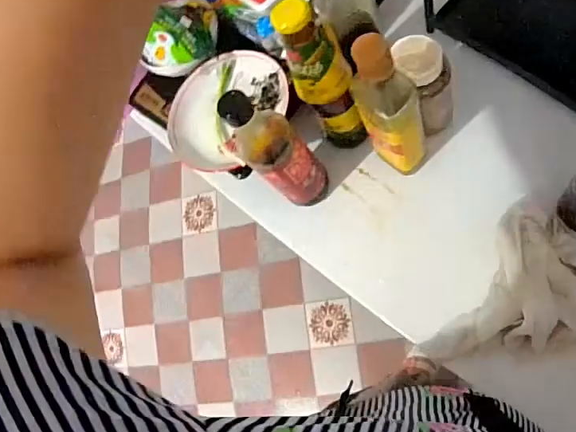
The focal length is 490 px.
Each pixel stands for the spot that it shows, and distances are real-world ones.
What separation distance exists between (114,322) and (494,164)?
1.524 metres

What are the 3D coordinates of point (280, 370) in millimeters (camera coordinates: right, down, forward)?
(-34, 478, 1484)

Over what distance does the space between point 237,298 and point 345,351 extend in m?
0.390

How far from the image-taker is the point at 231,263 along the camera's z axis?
1628 mm

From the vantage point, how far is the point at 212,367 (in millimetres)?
1551

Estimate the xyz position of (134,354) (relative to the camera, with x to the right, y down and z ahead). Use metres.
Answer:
(-0.571, 0.480, 1.666)

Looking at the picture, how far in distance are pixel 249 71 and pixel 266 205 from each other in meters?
0.190

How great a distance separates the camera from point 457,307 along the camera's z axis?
64.5 cm

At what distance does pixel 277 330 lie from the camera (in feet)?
4.943

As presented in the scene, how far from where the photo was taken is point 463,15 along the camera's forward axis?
67.2 centimetres

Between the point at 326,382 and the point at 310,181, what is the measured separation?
0.968m

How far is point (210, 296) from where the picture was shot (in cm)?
161.3

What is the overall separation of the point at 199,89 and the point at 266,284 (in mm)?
977

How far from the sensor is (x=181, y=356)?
1.595m

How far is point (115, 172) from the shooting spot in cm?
191.5

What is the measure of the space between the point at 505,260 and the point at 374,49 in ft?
0.952

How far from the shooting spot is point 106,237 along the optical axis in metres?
1.838

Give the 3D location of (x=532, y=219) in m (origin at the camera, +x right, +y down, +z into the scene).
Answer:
(0.296, 0.002, 0.544)
